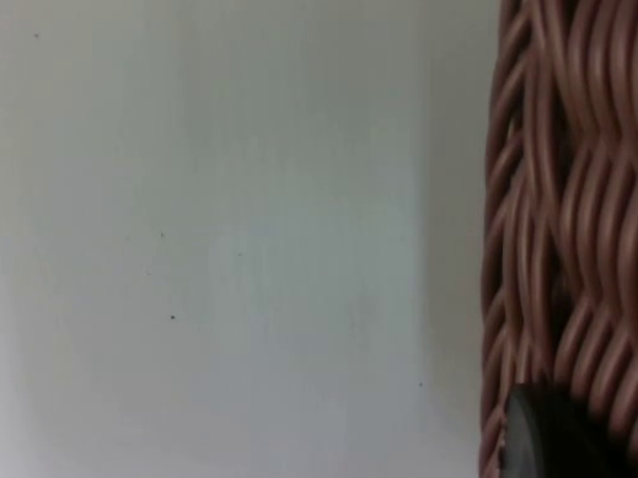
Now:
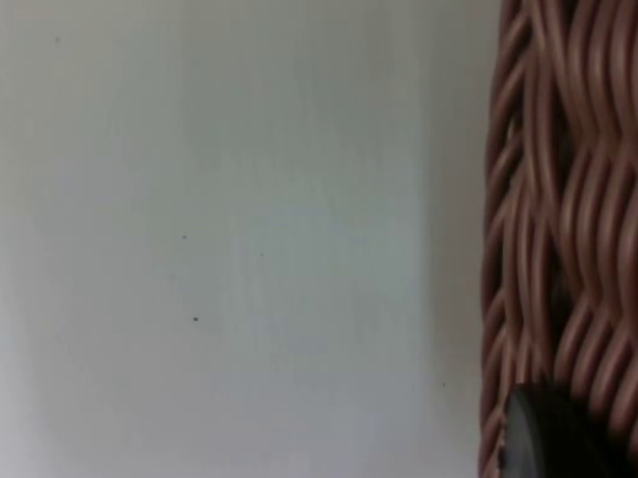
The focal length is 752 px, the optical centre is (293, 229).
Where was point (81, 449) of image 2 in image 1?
[54, 448]
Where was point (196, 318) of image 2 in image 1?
[172, 317]
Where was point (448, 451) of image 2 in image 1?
[424, 451]
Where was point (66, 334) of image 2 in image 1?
[40, 333]
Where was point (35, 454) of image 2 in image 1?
[7, 453]
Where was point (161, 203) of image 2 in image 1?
[138, 200]
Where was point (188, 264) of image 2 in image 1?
[165, 263]
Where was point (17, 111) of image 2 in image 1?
out of view
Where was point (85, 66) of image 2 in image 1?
[61, 61]
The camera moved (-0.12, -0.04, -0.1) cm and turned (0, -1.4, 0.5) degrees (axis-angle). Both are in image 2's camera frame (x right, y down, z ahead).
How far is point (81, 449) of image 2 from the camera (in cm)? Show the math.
Match in image 1: (54, 448)
Lens distortion: small
Corrected for the turn = (54, 448) rotated by (0, 1.4, -0.5) degrees = (76, 448)
Disparity in x = 76 - 81 = -5 px, too small to triangulate
Estimated depth ≈ 22.6 cm
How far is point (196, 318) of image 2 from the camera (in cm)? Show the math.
Match in image 1: (172, 317)
Lens distortion: small
Corrected for the turn = (172, 317) rotated by (0, 1.4, -0.5) degrees = (192, 318)
Disparity in x = 192 - 196 = -4 px, too small to triangulate
Estimated depth ≈ 22.9 cm
